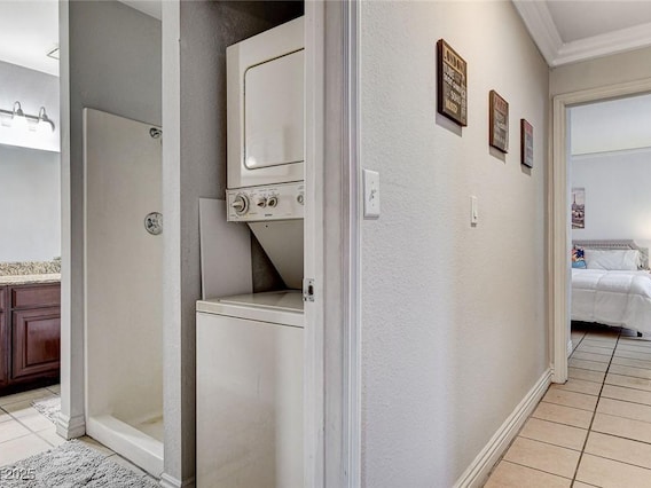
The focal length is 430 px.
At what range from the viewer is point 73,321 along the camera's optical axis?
2.38 m

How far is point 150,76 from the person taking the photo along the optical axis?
2769 millimetres

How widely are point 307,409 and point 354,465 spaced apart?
0.59 feet

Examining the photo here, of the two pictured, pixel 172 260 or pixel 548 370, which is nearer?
pixel 172 260

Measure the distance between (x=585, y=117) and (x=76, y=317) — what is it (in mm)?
5635

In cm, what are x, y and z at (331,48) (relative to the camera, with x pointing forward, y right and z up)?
(111, 2, 50)

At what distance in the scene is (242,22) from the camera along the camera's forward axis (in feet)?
6.31

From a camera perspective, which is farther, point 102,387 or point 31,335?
point 31,335

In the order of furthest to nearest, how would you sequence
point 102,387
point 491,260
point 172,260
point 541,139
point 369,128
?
point 541,139
point 102,387
point 491,260
point 172,260
point 369,128

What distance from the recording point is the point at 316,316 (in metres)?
1.13

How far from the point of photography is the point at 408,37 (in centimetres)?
135

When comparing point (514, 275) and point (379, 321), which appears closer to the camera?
point (379, 321)

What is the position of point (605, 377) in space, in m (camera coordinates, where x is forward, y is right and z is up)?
(3.30, 2.18, -1.04)

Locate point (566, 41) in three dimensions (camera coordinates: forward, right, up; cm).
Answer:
(303, 172, 144)

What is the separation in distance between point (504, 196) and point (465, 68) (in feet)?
2.53

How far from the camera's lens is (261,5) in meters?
2.02

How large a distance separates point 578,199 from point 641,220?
95 cm

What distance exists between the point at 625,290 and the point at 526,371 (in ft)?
9.35

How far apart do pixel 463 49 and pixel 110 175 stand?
77.1 inches

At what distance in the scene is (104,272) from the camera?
8.03ft

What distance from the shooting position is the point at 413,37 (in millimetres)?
1372

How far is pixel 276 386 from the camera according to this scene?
1.34 m

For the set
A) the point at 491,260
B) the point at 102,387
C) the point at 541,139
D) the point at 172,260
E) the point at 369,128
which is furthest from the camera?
the point at 541,139
